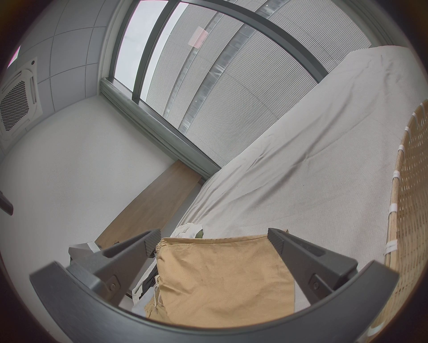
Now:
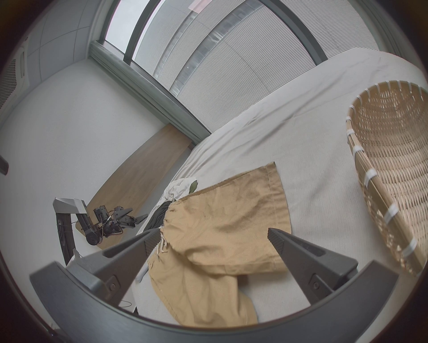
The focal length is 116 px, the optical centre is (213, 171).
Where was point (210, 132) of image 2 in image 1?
[219, 167]
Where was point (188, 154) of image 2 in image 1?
[197, 192]
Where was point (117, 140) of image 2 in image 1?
[127, 178]
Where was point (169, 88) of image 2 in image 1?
[176, 126]
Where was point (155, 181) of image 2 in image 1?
[164, 221]
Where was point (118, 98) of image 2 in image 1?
[129, 136]
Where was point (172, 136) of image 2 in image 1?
[181, 173]
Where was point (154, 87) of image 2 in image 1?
[162, 125]
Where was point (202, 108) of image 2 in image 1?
[209, 143]
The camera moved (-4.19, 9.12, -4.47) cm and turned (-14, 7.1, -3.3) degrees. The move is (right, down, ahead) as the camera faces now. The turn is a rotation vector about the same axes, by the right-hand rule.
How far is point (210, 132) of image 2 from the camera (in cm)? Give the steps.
Match in image 1: (219, 167)
Lens distortion: small
Corrected for the turn = (219, 167) rotated by (14, -7.1, 3.3) degrees = (206, 138)
Disparity in y = 138 - 132 = 6 px, too small to triangulate
Depth by eye ≈ 139.2 cm
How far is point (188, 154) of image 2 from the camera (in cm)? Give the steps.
Match in image 1: (197, 192)
Lens distortion: small
Corrected for the turn = (197, 192) rotated by (14, -7.1, 3.3) degrees = (182, 162)
Disparity in y = 162 - 154 = 8 px, too small to triangulate
Depth by eye ≈ 148.9 cm
